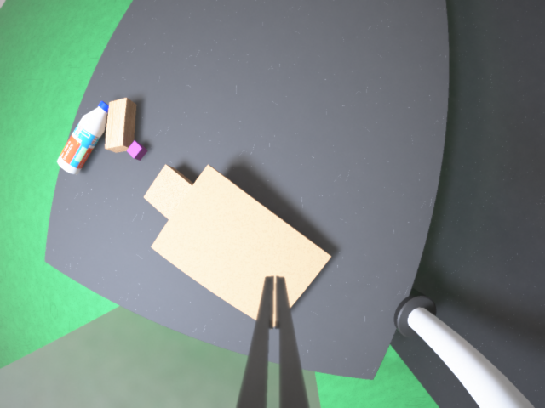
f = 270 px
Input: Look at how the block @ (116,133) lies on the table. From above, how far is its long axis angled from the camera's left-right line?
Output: 87 degrees.
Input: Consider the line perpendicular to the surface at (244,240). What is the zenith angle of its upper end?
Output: 10 degrees.
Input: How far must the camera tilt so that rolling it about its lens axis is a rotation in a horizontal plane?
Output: 3 degrees.
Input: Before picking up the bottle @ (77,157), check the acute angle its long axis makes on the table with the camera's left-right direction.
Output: 53 degrees.
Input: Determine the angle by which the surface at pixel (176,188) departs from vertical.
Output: 90 degrees.
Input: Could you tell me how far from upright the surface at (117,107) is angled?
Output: 90 degrees.
